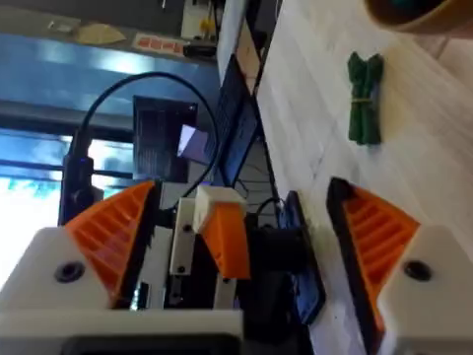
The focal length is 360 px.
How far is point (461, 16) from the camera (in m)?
0.167
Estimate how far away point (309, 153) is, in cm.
55.7
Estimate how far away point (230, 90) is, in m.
1.153
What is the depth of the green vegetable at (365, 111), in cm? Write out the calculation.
Physical size ≈ 9.2 cm
Edges: (365, 60), (365, 145)
Apparent size = 145 - 60 = 85 px
Distance from the camera = focal length * physical size / apparent size = 360 * 9.2 / 85 = 39.0 cm
